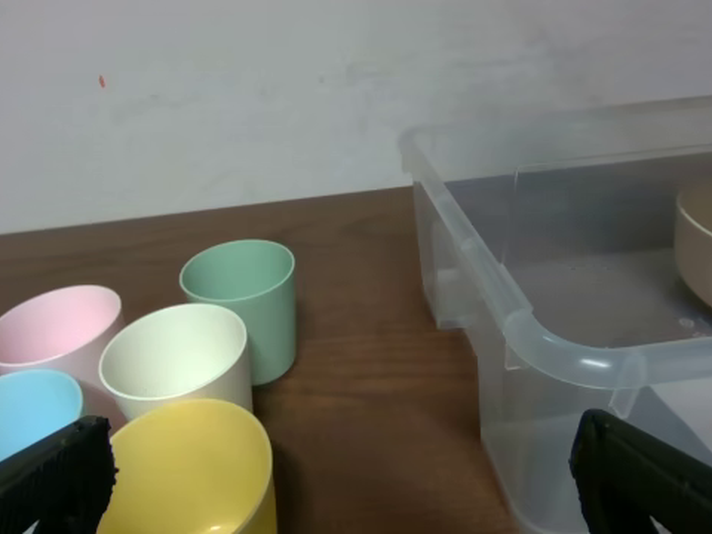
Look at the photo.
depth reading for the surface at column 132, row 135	53.6 cm
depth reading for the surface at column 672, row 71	56.9 cm
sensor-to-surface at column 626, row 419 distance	17.8 cm
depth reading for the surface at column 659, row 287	39.7 cm
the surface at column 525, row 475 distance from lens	22.1 cm
